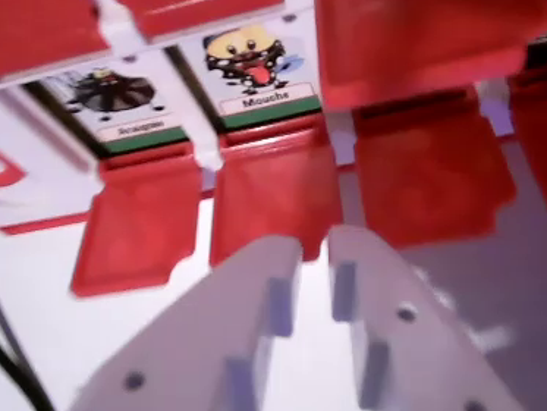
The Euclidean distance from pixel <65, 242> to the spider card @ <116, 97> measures 6 cm.
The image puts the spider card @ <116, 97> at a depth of 11 cm.
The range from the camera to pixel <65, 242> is 15 cm.
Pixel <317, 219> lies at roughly 10 cm from the camera.
